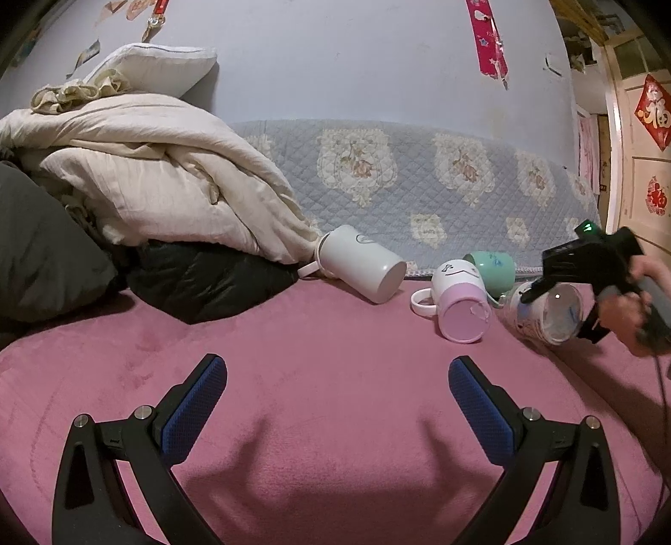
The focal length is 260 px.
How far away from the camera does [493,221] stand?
1.959ft

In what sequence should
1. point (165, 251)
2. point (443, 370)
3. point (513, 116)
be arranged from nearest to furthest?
point (443, 370) < point (165, 251) < point (513, 116)

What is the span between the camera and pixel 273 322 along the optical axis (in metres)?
0.29

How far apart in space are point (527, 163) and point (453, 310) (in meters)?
0.69

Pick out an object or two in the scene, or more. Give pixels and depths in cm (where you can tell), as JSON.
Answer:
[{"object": "pink blanket", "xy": [295, 358], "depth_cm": 23.1}, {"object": "quilted floral cover", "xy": [423, 179], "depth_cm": 59.1}, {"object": "green mug", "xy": [493, 269], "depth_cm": 41.1}, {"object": "tall white mug", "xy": [363, 264], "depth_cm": 35.7}, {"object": "pillow", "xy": [163, 70]}, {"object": "door", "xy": [644, 166]}]

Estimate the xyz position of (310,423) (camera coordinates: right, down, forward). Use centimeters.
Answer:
(-1.7, 10.3, 15.7)

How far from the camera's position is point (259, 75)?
0.57 m

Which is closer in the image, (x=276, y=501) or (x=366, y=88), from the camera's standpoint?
(x=276, y=501)

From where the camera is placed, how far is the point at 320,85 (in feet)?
1.96

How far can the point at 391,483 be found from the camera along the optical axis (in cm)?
11.1

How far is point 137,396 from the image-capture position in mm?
157

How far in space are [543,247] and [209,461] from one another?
867mm

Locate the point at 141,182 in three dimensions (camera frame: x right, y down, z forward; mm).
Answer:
(-234, -111, 238)

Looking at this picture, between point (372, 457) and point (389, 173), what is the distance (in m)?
0.59

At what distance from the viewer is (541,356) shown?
0.795 feet

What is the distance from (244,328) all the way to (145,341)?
122mm

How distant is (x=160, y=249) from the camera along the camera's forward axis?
0.26m

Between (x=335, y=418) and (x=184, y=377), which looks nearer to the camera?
(x=335, y=418)
